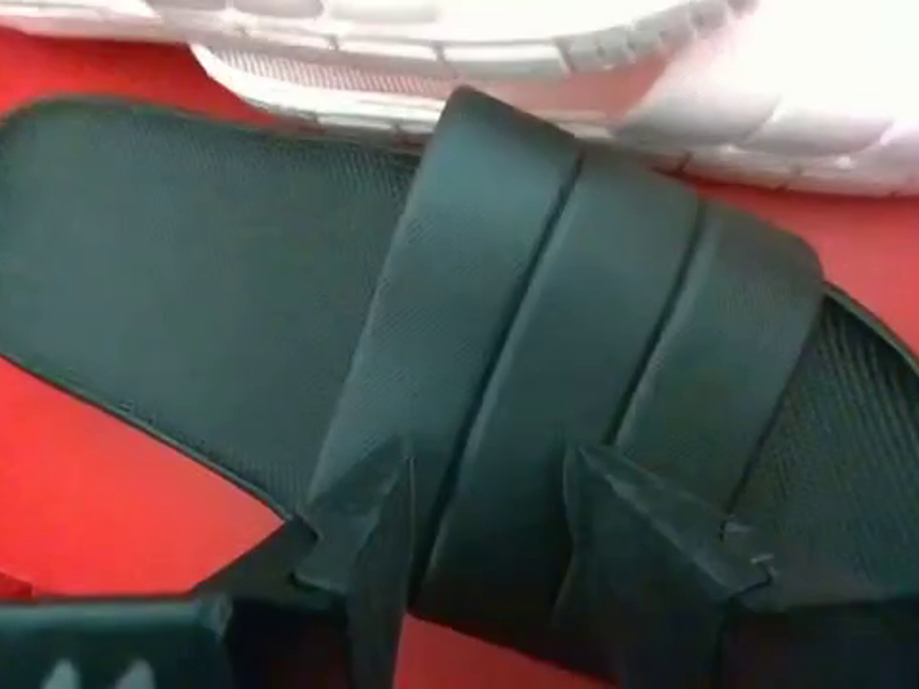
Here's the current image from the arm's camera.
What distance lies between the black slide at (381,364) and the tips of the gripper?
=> Something like 1.0 inches.
